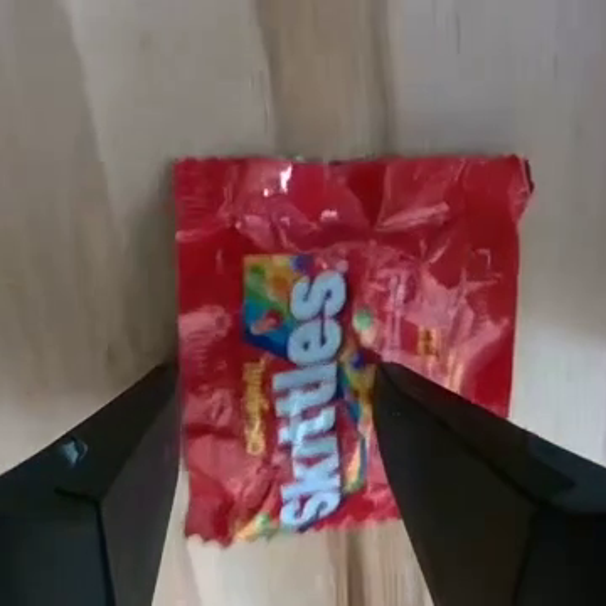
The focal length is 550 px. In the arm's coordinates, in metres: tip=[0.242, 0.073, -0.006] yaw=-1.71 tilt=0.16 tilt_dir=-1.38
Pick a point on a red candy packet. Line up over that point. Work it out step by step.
Red candy packet: pixel (344, 361)
Spot straight below the gripper: (293, 393)
Gap right in the image ≈ 0.010 m
Gap up in the image ≈ 0.007 m
Image right, in the arm's axes = (cos(yaw), sin(yaw)) = (cos(-1.71), sin(-1.71)) = (-0.139, -0.990)
Image up, in the arm's axes = (-sin(yaw), cos(yaw)) = (0.990, -0.139)
Move = gap right * image right + gap up * image up = 0.010 * (-0.139, -0.990) + 0.007 * (0.990, -0.139) = (0.006, -0.011) m
Target = tip + move = (0.242, 0.073) + (0.006, -0.011) = (0.248, 0.062) m
Distance to move = sqrt(0.006^2 + (-0.011)^2) = 0.013 m
Already lined up (within 0.02 m)? 0.013 < 0.02, so yes
